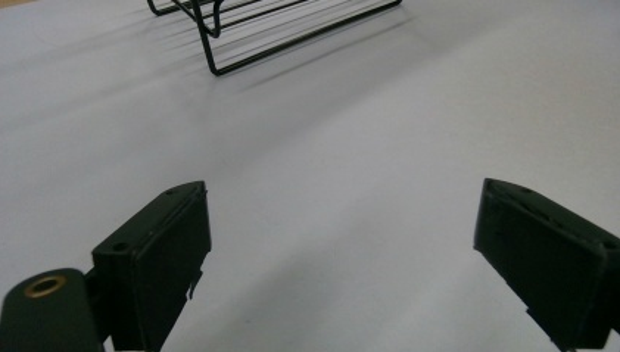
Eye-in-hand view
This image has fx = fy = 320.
| the spot at (114, 242) depth from viewpoint | 6.1 centimeters |
| farther object (the spot at (564, 122) | the spot at (46, 158)) | The spot at (564, 122) |
| depth to the spot at (181, 36) | 25.6 centimeters |
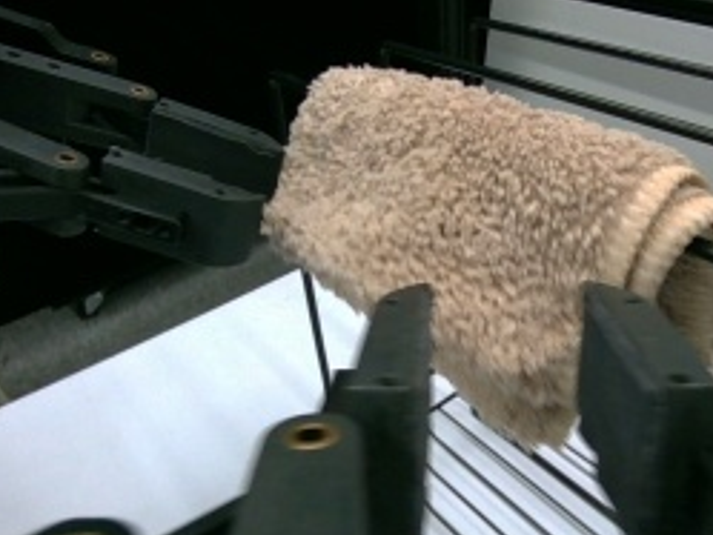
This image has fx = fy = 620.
| the spot at (579, 484) depth from viewpoint | 36.7 centimeters |
| farther object (the spot at (542, 27) | the spot at (170, 356)) | The spot at (542, 27) |
| depth to the spot at (15, 393) | 145.8 centimeters |
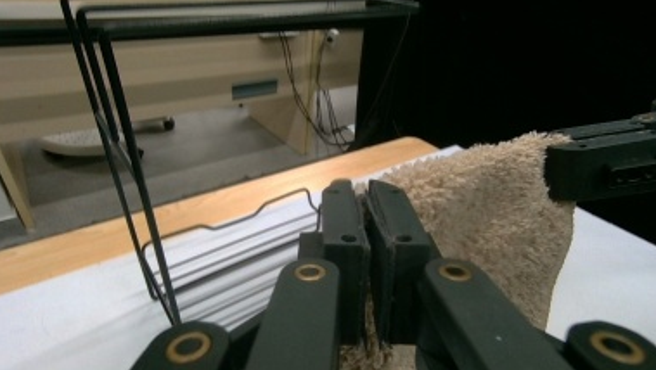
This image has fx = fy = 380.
| the spot at (210, 312) depth from viewpoint | 34.9 centimeters |
| farther object (the spot at (357, 353) | the spot at (286, 142)) | The spot at (286, 142) |
| depth to the spot at (464, 241) | 14.4 centimeters |
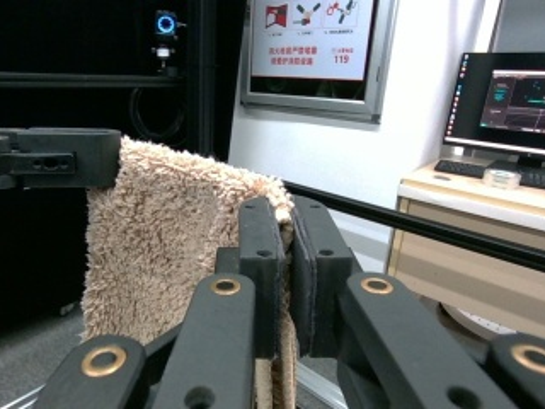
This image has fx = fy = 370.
| the spot at (336, 50) depth from viewpoint | 128.9 centimeters |
| farther object (the spot at (344, 157) | the spot at (210, 251)) | The spot at (344, 157) |
| depth to the spot at (82, 96) | 120.4 centimeters |
